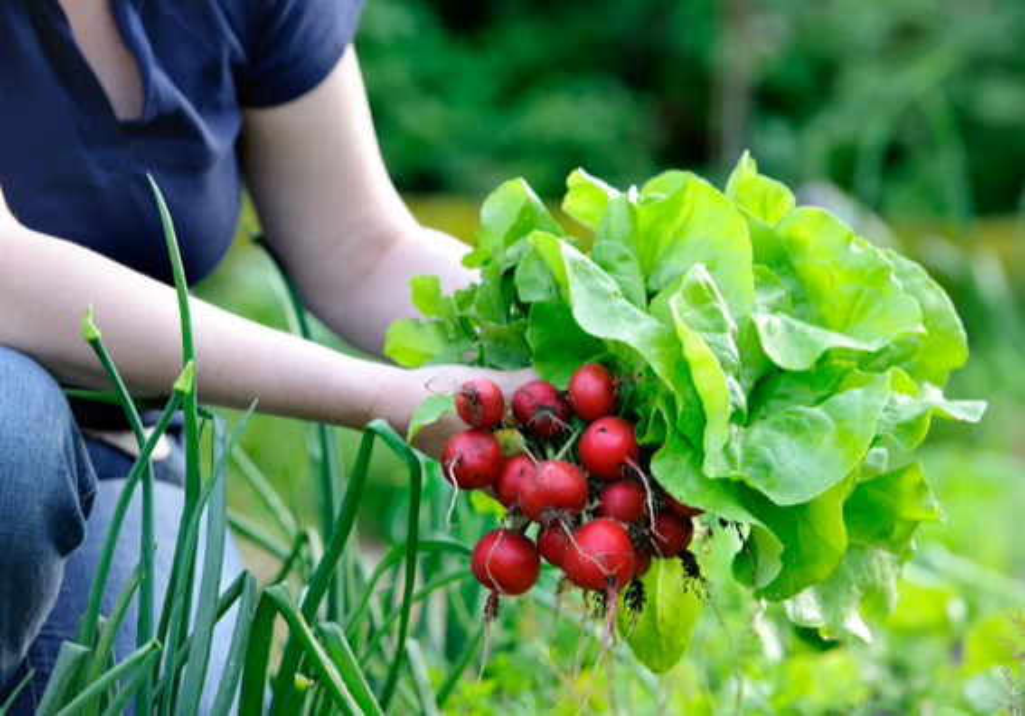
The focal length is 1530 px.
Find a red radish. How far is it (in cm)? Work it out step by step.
Location: (554, 489)
Edge pixels: (519, 498), (586, 480)
Size in the image = √((586 − 519)² + (498 − 480)²) = 69 px
True size ≈ 3.3 cm
Depth = focal length × true size ÷ size in the image = 1530 × 3.3 ÷ 69 = 73.2 cm
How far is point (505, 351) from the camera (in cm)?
80.8
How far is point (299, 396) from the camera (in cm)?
79.8
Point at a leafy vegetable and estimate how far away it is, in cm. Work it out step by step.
Location: (729, 371)
Edge pixels: (485, 203), (935, 518)
Size in the image = √((935 − 485)² + (518 − 203)²) = 549 px
True size ≈ 28.0 cm
Depth = focal length × true size ÷ size in the image = 1530 × 28.0 ÷ 549 = 78.0 cm
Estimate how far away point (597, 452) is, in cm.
73.7
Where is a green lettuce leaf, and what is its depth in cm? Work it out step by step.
Location: (624, 326)
Edge pixels: (541, 234), (704, 429)
Size in the image = √((704 − 541)² + (429 − 234)²) = 254 px
True size ≈ 12.2 cm
Depth = focal length × true size ÷ size in the image = 1530 × 12.2 ÷ 254 = 73.5 cm
